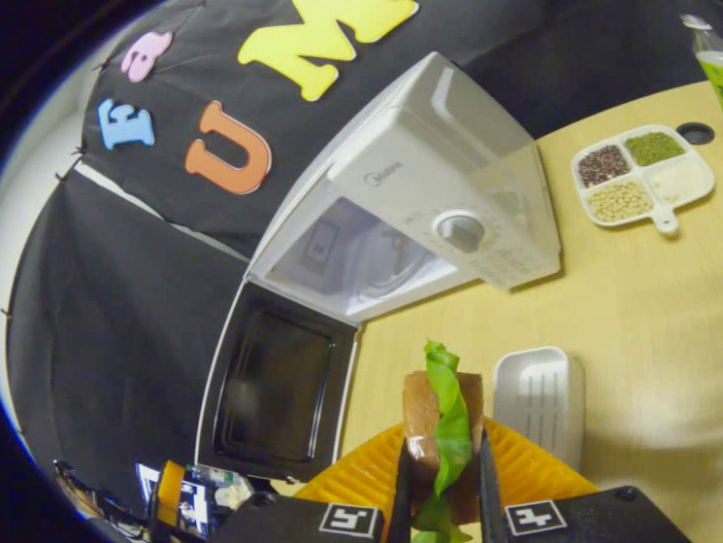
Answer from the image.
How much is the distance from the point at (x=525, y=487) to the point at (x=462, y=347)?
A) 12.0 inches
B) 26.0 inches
A
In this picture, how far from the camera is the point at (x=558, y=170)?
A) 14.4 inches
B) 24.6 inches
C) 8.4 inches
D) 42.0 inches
A
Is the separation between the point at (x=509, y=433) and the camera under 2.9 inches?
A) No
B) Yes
A
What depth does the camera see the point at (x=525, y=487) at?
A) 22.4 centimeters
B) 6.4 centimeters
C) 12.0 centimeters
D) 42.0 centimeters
B
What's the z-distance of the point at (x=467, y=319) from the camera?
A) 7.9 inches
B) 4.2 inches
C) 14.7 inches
C
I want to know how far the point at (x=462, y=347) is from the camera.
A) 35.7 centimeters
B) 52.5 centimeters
A
